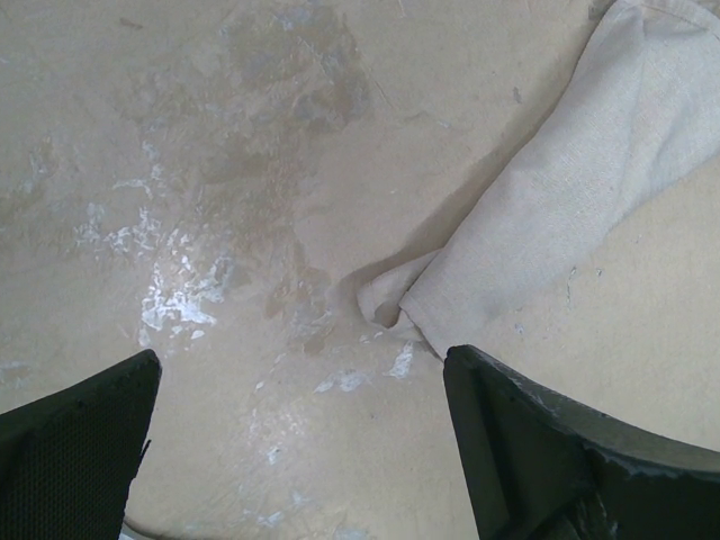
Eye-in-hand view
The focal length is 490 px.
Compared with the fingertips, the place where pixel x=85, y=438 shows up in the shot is lower.
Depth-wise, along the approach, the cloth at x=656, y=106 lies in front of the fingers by 18.8 cm.
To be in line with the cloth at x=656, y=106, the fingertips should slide 20.2 cm to the right.
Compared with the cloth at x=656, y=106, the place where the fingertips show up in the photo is lower.
